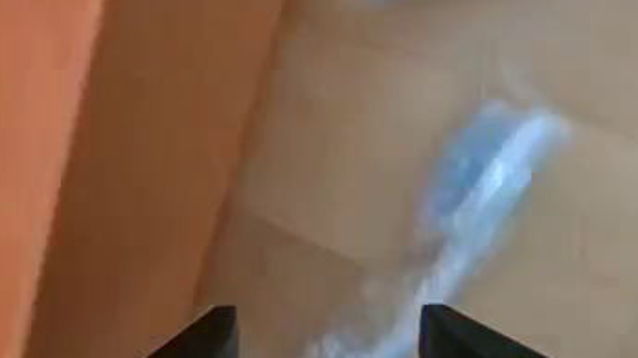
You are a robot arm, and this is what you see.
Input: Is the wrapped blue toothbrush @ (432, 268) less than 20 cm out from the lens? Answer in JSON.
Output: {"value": true}
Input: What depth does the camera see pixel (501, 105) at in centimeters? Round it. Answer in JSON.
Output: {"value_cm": 13}
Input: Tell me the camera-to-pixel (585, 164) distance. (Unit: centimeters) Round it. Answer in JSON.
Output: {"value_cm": 13}
